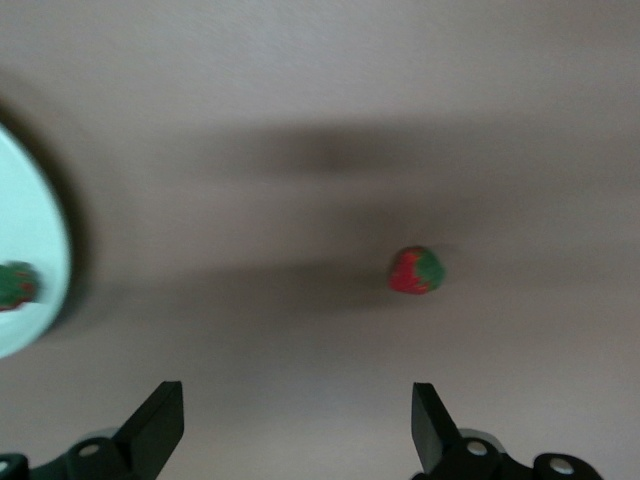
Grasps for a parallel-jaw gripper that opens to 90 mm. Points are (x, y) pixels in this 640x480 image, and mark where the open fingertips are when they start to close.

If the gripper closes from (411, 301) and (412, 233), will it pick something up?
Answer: Yes

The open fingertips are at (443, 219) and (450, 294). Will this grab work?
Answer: No

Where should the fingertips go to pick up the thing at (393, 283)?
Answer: [[409, 235], [422, 296]]

